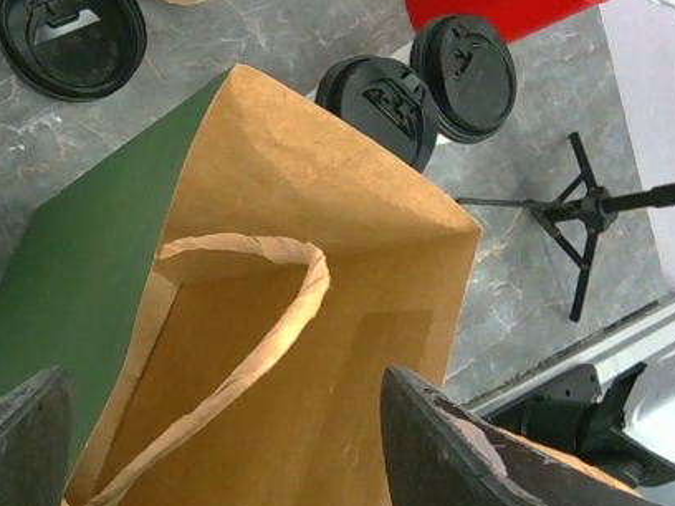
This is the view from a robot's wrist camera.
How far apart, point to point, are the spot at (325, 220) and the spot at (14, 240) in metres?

0.237 metres

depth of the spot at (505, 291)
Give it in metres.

0.689 metres

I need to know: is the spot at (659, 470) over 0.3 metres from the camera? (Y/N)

Y

